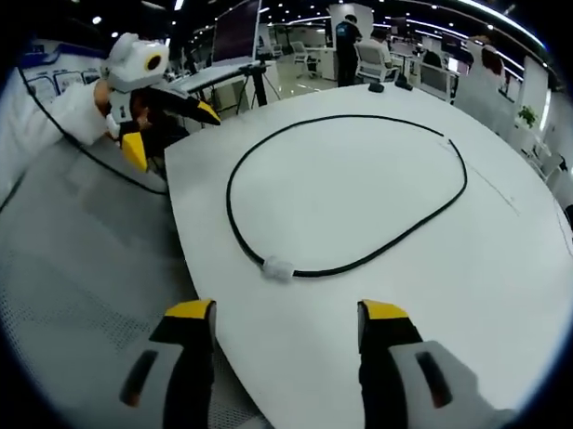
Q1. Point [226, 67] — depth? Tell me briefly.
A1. Point [226, 67] appears at a camera distance of 472 mm.

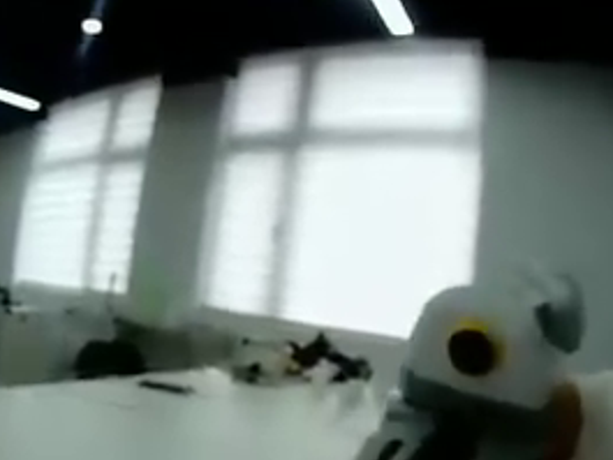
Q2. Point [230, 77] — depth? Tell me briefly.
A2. Point [230, 77] appears at a camera distance of 3095 mm.

